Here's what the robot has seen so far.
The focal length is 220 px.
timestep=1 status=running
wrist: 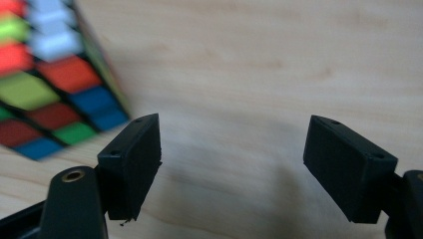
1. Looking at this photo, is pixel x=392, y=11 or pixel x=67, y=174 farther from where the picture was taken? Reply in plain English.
Seen from the camera, of pixel x=392, y=11 and pixel x=67, y=174 the further one is pixel x=392, y=11.
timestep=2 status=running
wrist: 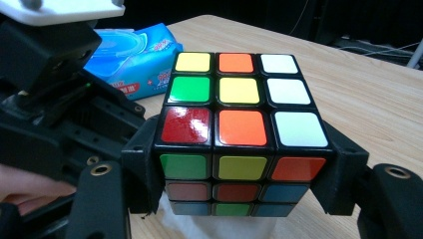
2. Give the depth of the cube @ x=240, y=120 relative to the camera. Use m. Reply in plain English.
The distance between the lens and the cube @ x=240, y=120 is 0.077 metres.
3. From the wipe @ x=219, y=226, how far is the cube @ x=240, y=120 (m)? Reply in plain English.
The 3D distance between the wipe @ x=219, y=226 and the cube @ x=240, y=120 comes to 0.092 metres.
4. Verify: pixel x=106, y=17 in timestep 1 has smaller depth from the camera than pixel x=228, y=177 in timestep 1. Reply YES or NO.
NO
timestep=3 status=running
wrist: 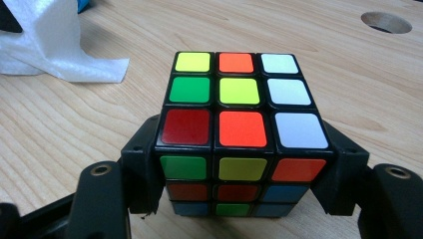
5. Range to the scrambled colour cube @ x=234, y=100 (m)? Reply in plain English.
The range from the camera to the scrambled colour cube @ x=234, y=100 is 0.070 metres.
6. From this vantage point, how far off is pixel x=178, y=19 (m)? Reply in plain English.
From the viewpoint of this photo, pixel x=178, y=19 is 0.235 metres away.
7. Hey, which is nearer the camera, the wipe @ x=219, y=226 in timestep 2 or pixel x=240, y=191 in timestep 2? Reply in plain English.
Between pixel x=240, y=191 in timestep 2 and the wipe @ x=219, y=226 in timestep 2, the nearer to the camera turns out to be pixel x=240, y=191 in timestep 2.
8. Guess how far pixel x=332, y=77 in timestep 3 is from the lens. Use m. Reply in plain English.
The depth of pixel x=332, y=77 in timestep 3 is 0.177 metres.
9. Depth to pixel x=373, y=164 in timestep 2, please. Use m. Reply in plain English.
Measured from the camera, pixel x=373, y=164 in timestep 2 is 0.201 metres away.
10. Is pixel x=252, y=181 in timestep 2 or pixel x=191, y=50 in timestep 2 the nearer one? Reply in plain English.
Of pixel x=252, y=181 in timestep 2 and pixel x=191, y=50 in timestep 2, nearest the camera position is pixel x=252, y=181 in timestep 2.
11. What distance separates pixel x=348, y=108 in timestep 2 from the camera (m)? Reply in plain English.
In camera coordinates, pixel x=348, y=108 in timestep 2 has a depth of 0.265 metres.
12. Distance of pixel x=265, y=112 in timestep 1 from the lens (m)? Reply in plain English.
The range from the camera to pixel x=265, y=112 in timestep 1 is 0.128 metres.
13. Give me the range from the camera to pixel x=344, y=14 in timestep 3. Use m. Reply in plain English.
The z-distance from the camera to pixel x=344, y=14 in timestep 3 is 0.249 metres.
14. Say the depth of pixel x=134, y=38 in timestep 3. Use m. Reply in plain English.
The camera is separated from pixel x=134, y=38 in timestep 3 by 0.209 metres.
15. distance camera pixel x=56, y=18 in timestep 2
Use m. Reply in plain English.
From the lens, pixel x=56, y=18 in timestep 2 is about 0.087 metres away.
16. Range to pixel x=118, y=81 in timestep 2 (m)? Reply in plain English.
Pixel x=118, y=81 in timestep 2 sits 0.265 metres from the camera.
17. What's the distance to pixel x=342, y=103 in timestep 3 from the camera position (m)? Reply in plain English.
Pixel x=342, y=103 in timestep 3 has a depth from the camera of 0.158 metres.
